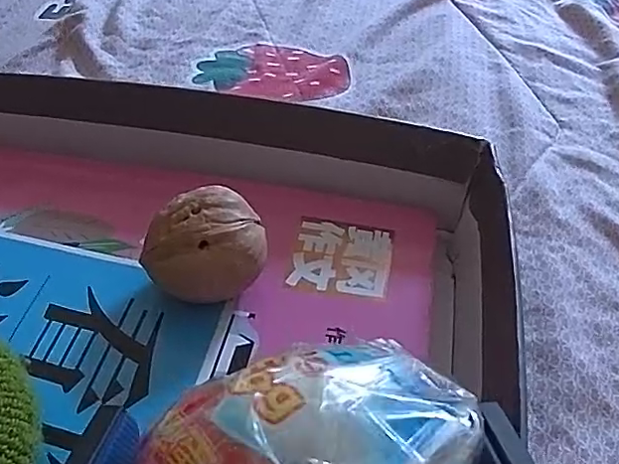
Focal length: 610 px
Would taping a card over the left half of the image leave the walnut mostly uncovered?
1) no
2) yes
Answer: 1) no
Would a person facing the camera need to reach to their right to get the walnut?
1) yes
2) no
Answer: 1) yes
